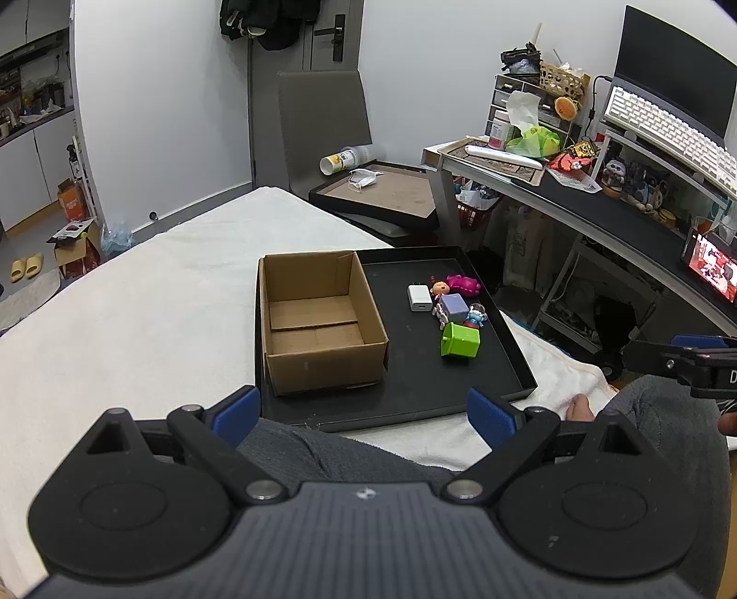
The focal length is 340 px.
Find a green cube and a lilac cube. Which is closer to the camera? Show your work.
Green cube: pixel (459, 340), depth ≈ 50.7 cm
Lilac cube: pixel (454, 304), depth ≈ 56.6 cm
Depths: 50.7 < 56.6
Closer to the camera: green cube
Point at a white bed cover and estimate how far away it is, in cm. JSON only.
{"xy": [152, 333], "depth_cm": 52.0}
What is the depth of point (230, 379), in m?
0.472
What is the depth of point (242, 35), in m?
1.181
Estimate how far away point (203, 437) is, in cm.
7.5
